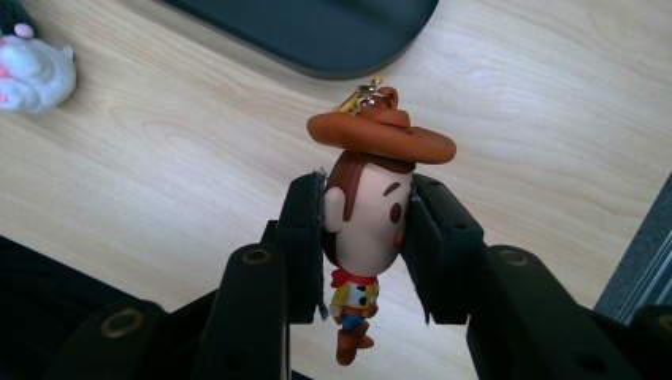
Query: Give me the depth of point (298, 355).
a. 964mm
b. 295mm
c. 533mm
Result: b
Query: Depth estimate for point (599, 197), please.
a. 276mm
b. 474mm
Result: a
Query: Range to point (238, 43)?
a. 498mm
b. 908mm
c. 150mm
d. 273mm
Result: d
Query: distance camera point (208, 111)
a. 279mm
b. 474mm
Result: a
Query: Estimate the camera's range to point (238, 92).
a. 277mm
b. 511mm
Result: a
Query: Measure the straight-line distance from point (599, 197) to point (514, 106).
a. 21mm
b. 102mm
c. 10mm
d. 47mm
Result: b
Query: Can you measure point (238, 43) to point (238, 92)?
a. 231mm
b. 127mm
c. 70mm
d. 38mm
Result: d
Query: I want to know how far point (208, 111) is from point (298, 355).
a. 74mm
b. 127mm
c. 219mm
Result: c
